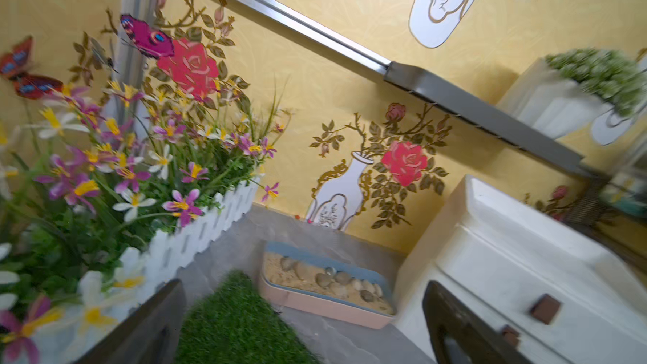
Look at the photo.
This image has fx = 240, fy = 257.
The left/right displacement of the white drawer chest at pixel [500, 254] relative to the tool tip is 315 mm to the right.
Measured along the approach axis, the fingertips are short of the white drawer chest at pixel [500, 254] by 214 mm.
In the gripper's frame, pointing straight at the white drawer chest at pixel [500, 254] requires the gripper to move down.
